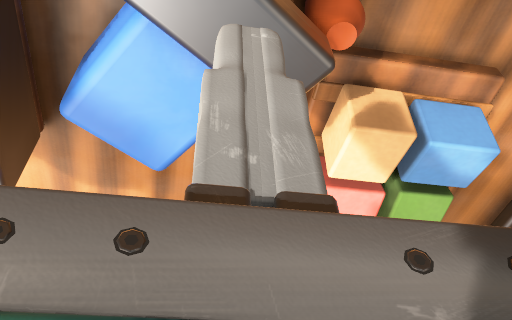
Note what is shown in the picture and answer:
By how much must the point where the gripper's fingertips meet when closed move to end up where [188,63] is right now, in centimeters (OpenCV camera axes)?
(-3.3, -2.1, 9.3)

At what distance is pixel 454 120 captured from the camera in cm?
31.2

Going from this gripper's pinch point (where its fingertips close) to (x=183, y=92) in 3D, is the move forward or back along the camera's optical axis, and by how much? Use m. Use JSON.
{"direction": "forward", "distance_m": 0.106}

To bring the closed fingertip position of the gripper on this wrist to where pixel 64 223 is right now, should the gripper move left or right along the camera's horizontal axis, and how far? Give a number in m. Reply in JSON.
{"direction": "left", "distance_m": 0.023}

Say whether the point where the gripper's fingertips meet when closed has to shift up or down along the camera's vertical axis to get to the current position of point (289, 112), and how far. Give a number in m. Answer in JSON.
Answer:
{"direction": "down", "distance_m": 0.021}

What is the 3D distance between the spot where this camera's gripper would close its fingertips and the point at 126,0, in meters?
0.09

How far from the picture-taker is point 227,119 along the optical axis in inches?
3.98

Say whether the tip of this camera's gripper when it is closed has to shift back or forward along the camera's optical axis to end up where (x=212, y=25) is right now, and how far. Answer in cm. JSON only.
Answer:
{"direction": "forward", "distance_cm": 6.5}

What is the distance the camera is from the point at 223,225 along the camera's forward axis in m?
0.07

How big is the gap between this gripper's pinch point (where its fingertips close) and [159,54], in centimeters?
10.4

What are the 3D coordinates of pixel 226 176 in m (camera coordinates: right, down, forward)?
(-0.006, 0.003, 0.087)

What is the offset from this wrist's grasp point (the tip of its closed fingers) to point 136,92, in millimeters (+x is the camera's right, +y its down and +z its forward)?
(-66, -6, 105)

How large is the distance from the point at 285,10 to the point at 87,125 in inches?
5.51

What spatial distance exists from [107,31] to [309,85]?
0.13m

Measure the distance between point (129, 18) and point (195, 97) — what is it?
5.6 cm

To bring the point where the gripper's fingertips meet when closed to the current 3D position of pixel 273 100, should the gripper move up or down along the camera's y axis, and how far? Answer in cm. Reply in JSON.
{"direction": "down", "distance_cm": 1.8}

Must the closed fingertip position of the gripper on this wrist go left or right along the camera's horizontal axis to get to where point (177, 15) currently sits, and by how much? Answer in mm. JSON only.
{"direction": "left", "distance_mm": 34}

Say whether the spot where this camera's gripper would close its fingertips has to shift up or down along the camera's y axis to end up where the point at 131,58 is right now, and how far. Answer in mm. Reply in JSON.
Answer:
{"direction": "up", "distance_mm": 23}

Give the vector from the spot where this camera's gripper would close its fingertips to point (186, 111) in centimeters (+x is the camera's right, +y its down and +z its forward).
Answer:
(-3.8, 0.4, 11.5)

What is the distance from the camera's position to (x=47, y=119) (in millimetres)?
352
